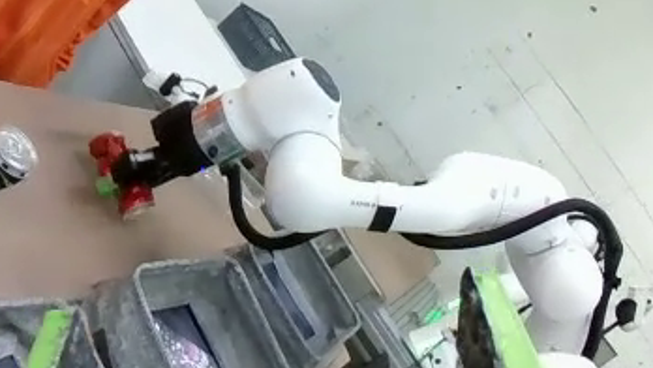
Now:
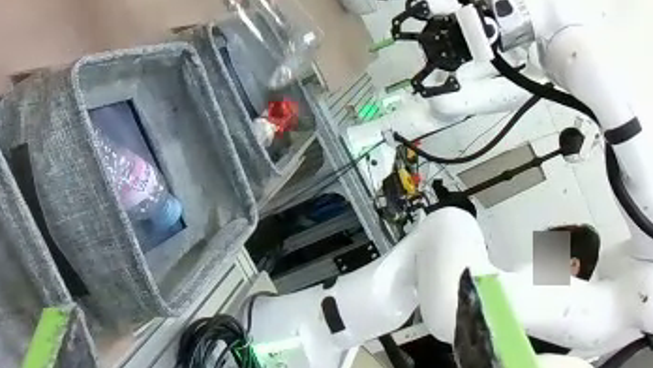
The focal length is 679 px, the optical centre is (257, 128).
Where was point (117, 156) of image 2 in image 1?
[174, 342]
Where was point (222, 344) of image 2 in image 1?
out of view
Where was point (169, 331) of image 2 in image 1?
out of view
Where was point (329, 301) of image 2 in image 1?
out of view
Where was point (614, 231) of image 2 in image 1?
out of view
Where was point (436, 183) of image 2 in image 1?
out of view
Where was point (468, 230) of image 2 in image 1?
out of view
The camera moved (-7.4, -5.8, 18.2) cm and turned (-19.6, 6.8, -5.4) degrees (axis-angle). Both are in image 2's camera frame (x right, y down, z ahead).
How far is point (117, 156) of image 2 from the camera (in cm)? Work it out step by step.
Same point in image 1: (174, 342)
Lens distortion: too large to triangulate
Depth by eye ≈ 61.6 cm
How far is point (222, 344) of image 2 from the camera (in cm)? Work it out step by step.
Same point in image 1: out of view, so can't triangulate
Depth by eye ≈ 95.6 cm
